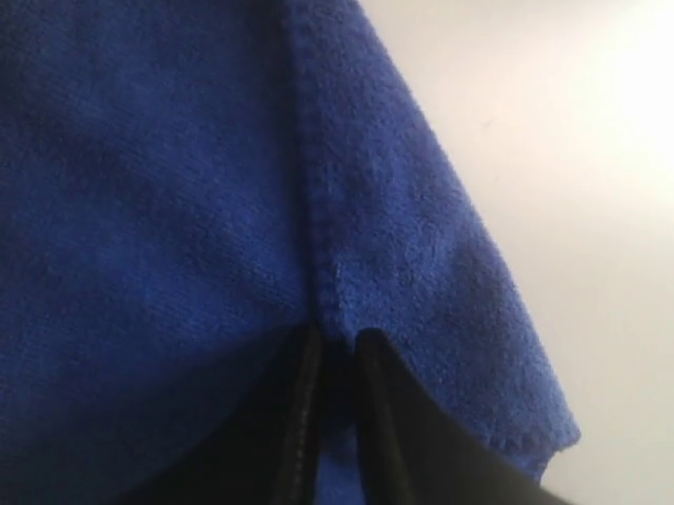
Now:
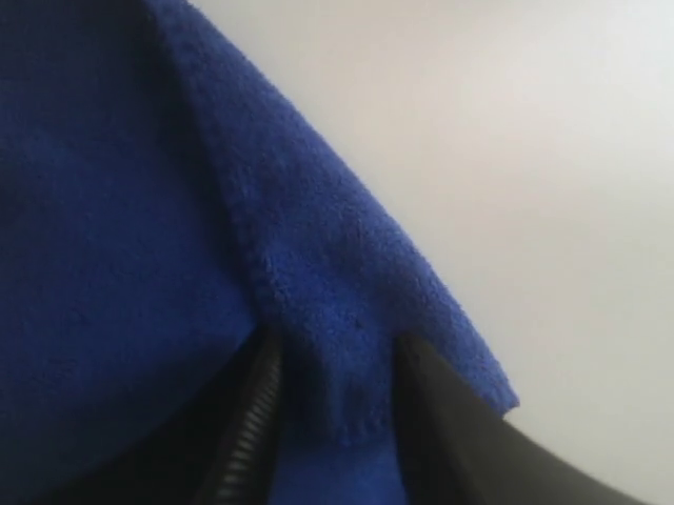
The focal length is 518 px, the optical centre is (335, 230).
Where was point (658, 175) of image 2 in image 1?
out of view
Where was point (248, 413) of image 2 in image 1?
on the gripper
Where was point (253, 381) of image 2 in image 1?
on the gripper
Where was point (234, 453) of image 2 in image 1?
on the gripper
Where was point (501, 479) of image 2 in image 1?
on the gripper
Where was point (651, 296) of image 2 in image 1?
out of view
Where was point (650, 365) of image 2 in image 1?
out of view
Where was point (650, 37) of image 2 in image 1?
out of view
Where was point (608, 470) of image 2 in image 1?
out of view
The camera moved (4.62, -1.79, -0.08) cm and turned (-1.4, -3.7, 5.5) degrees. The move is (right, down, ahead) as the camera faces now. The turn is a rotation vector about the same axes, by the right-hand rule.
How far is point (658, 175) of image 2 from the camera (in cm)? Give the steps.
Same point in image 1: out of view, so can't triangulate
Depth ≈ 17.7 cm
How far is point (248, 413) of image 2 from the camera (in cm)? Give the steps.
Same point in image 1: it moves with the camera, so can't triangulate
Depth ≈ 8.1 cm
